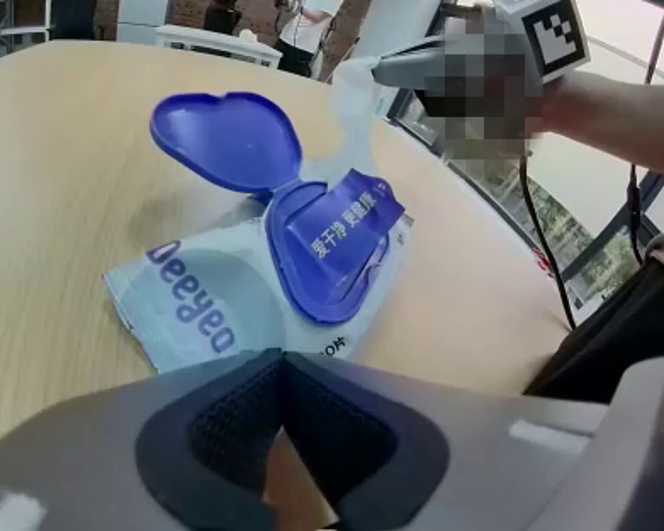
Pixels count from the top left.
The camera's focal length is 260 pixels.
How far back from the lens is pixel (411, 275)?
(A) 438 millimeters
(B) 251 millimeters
(B) 251 millimeters

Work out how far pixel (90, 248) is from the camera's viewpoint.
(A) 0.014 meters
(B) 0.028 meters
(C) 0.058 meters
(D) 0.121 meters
(D) 0.121 meters

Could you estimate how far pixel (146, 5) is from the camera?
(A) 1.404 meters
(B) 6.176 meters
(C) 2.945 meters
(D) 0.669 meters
(A) 1.404 meters

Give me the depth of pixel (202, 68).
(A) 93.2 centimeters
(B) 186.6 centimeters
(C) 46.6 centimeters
(C) 46.6 centimeters

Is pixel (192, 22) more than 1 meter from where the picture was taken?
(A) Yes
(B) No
(A) Yes

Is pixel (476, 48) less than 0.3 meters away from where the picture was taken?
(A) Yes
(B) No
(A) Yes

